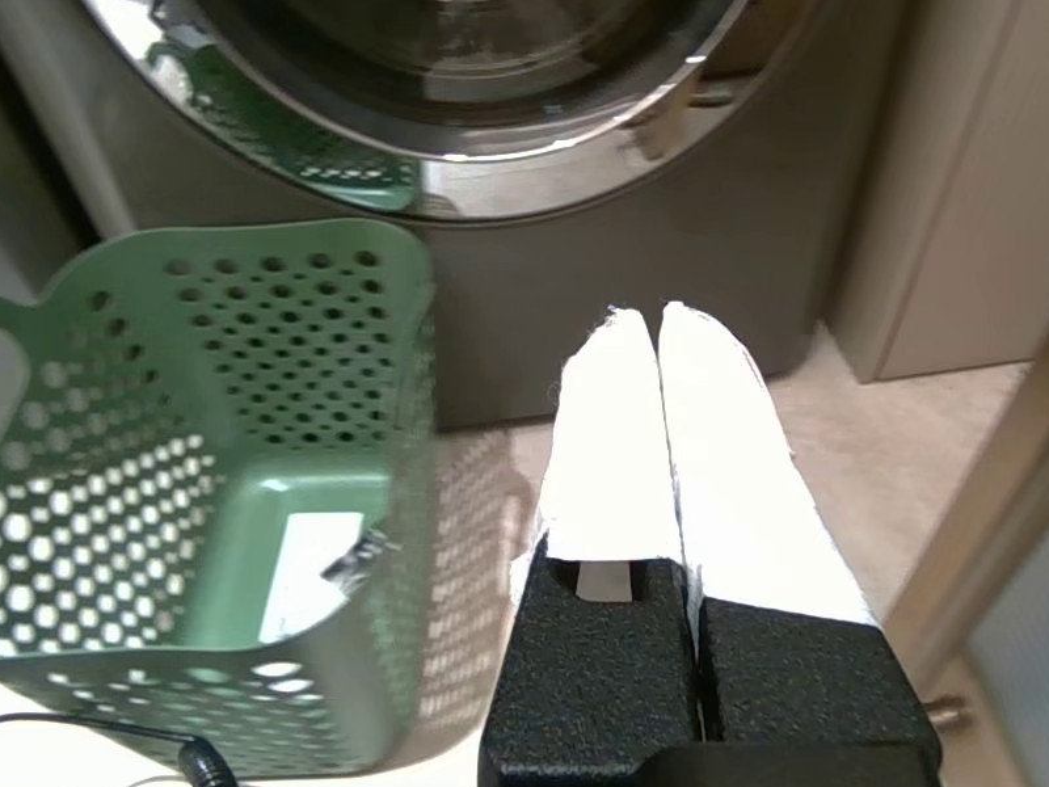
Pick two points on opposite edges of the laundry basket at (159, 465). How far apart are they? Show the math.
Actual size: about 37.6 cm
Endpoints: (158, 231), (161, 725)
Size in the image = sqrt((161 - 158)^2 + (725 - 231)^2) = 494 px
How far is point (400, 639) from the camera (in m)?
0.631
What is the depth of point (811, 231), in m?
0.814
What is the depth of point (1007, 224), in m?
0.819
